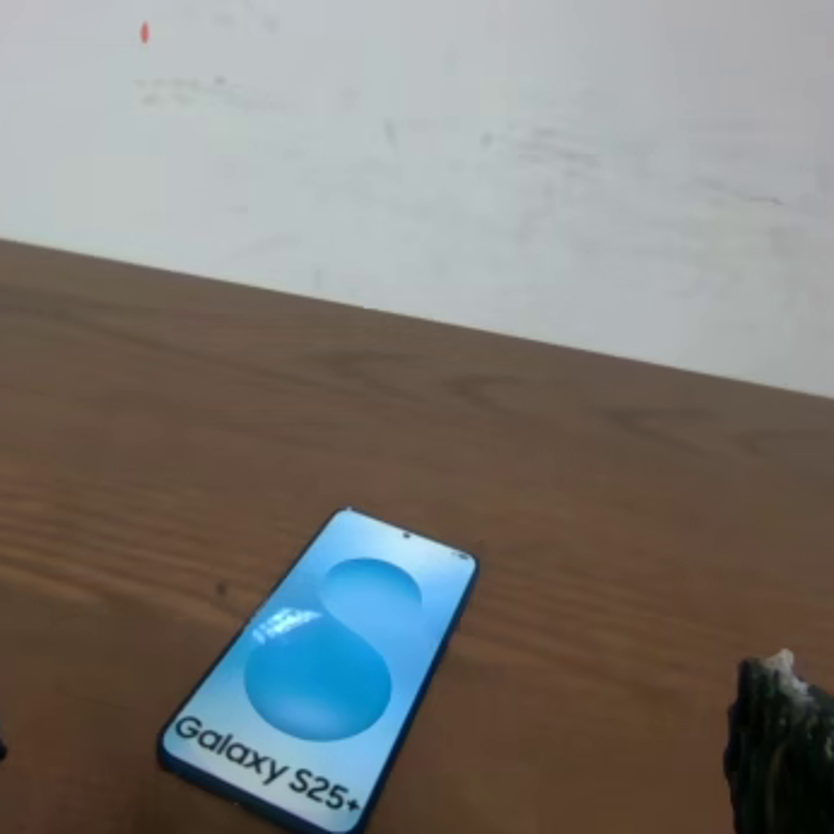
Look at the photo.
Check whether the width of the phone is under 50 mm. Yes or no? no
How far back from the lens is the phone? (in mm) Looking through the camera, the phone is about 268 mm away.
